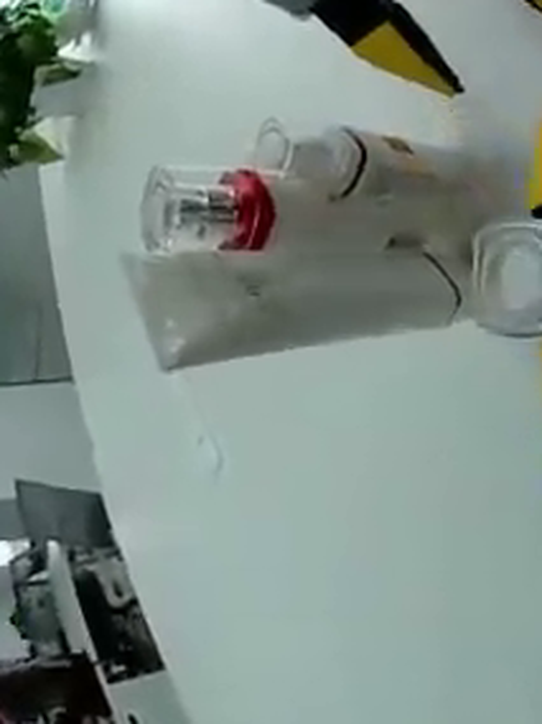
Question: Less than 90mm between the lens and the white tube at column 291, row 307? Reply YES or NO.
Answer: NO.

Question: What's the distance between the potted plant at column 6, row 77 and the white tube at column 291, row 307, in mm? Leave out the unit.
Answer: 1034

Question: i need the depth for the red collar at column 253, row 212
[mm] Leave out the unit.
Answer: 228

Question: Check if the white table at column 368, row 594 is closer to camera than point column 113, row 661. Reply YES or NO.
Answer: YES.

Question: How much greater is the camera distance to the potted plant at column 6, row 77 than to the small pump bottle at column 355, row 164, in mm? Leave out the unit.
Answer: 659

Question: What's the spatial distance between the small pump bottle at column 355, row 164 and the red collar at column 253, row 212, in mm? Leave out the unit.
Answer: 51

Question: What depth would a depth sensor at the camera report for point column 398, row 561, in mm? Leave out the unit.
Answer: 356

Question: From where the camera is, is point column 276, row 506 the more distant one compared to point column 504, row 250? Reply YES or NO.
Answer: YES.

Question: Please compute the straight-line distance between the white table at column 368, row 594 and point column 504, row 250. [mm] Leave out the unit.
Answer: 341

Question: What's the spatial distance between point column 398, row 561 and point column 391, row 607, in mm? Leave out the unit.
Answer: 44

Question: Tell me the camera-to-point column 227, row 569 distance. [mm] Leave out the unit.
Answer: 601

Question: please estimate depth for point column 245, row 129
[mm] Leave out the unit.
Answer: 467

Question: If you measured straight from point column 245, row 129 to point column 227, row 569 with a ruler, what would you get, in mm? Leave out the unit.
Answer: 481

